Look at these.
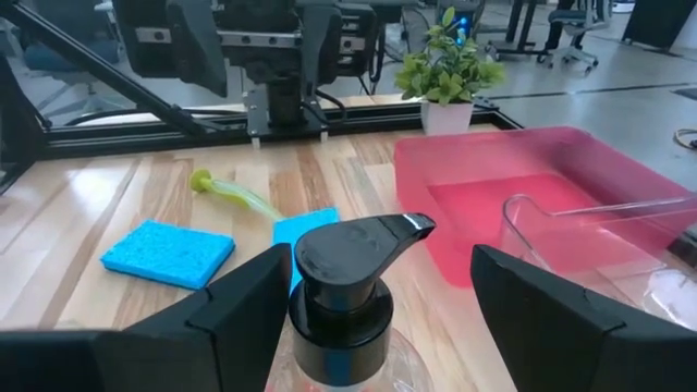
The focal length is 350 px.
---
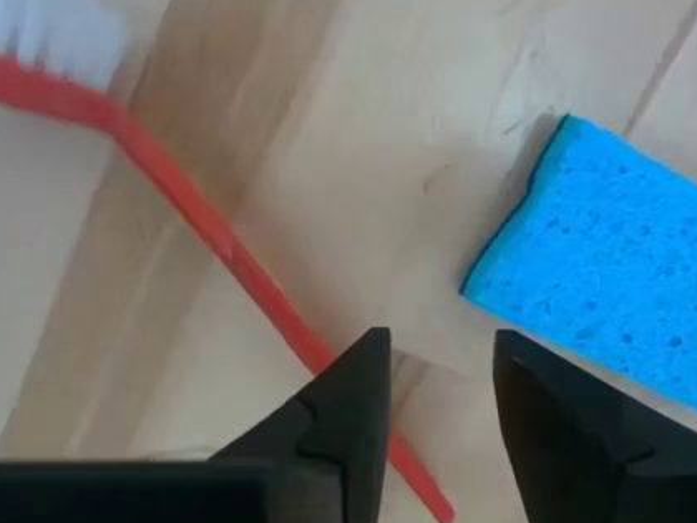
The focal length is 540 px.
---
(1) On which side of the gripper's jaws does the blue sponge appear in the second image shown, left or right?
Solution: Right
